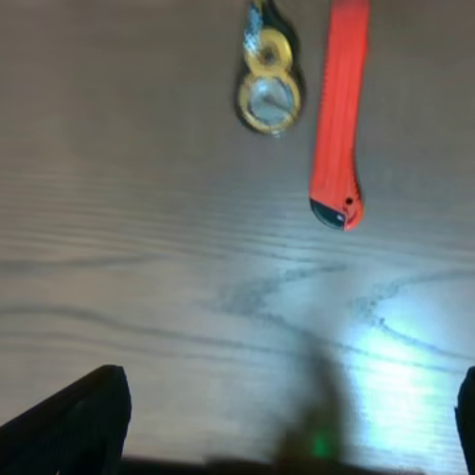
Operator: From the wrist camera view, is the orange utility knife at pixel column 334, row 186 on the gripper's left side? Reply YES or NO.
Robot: NO
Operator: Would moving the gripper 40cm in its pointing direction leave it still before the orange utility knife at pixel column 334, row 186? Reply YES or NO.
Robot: NO
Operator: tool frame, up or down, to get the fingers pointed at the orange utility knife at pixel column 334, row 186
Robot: down
